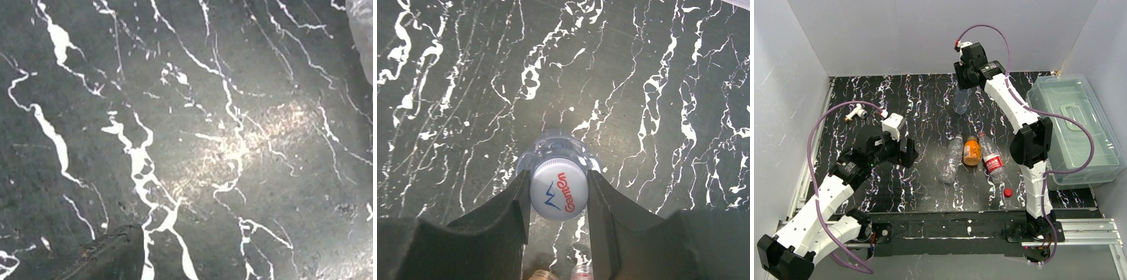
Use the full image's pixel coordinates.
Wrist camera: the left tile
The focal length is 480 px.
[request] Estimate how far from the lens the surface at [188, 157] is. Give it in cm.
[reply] 33.3 centimeters
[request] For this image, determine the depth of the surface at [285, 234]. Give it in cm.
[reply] 31.9 centimeters
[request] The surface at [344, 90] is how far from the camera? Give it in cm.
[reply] 34.0 centimeters
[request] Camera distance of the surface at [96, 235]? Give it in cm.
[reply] 32.4 centimeters
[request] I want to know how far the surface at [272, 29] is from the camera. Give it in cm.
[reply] 35.1 centimeters
